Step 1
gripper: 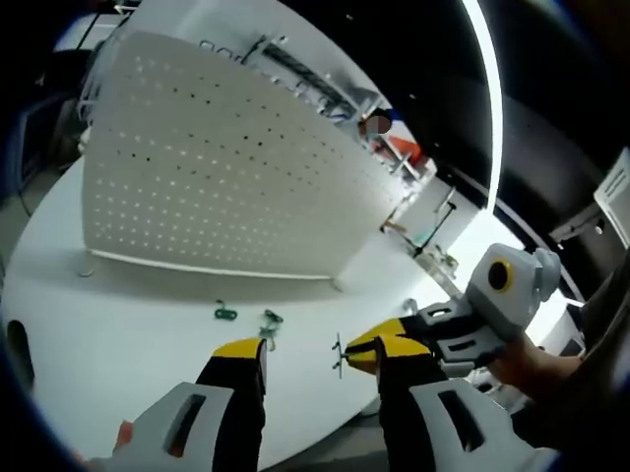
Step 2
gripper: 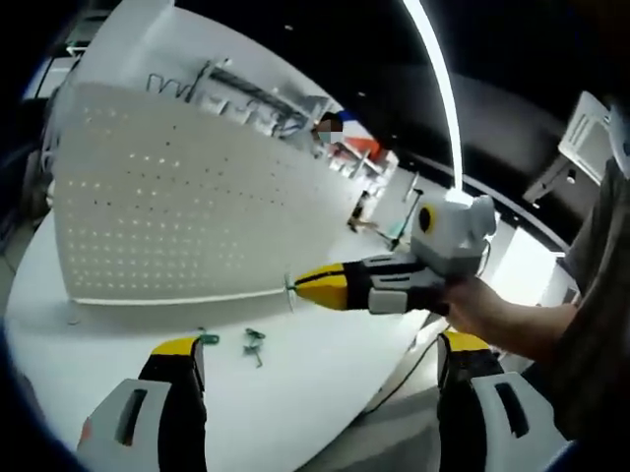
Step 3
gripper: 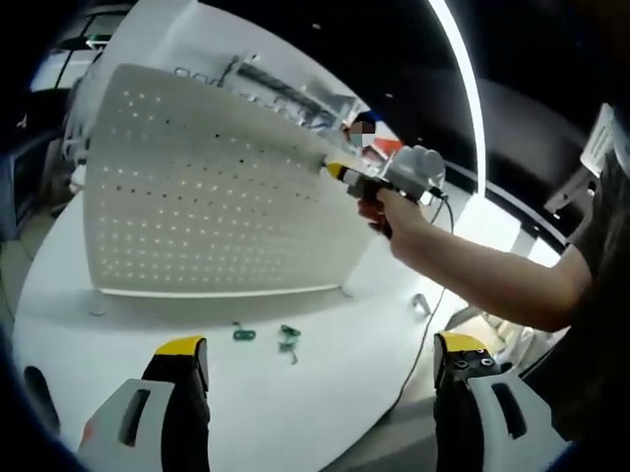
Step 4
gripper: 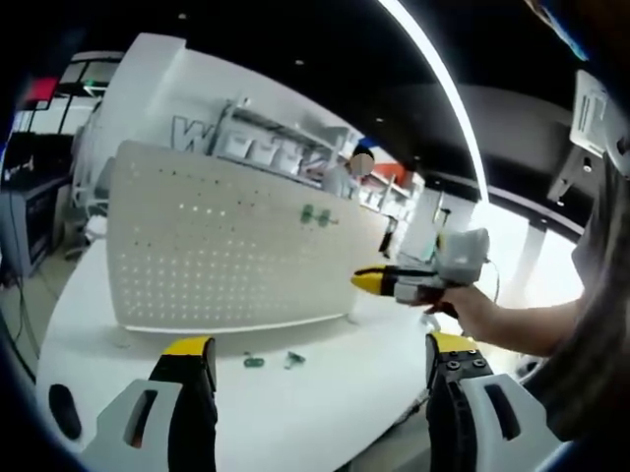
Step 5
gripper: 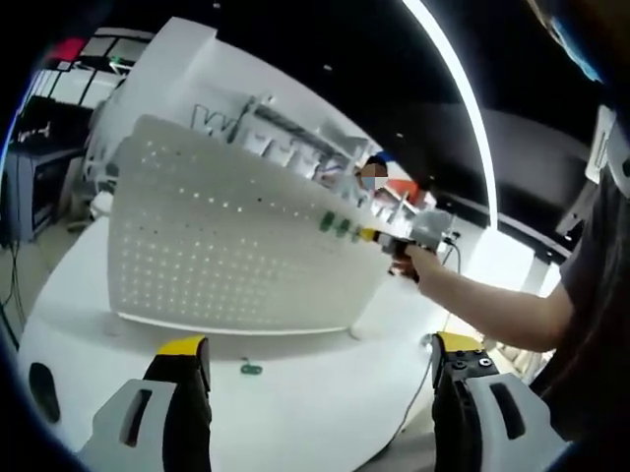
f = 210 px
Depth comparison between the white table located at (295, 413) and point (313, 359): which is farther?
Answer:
Point (313, 359)
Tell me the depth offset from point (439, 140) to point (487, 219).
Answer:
Approx. 59.4 inches
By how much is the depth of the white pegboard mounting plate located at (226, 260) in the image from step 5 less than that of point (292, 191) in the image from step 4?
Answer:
2.4 inches
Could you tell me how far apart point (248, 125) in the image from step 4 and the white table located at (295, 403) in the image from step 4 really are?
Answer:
Approx. 113.8 inches
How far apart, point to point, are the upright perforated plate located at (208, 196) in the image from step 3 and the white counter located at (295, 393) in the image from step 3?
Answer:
Approx. 13.8 inches
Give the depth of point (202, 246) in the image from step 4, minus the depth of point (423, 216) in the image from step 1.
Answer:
-175.7 inches
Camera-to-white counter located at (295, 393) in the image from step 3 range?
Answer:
Approx. 11.1 inches
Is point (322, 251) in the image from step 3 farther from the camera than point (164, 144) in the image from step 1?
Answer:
Yes
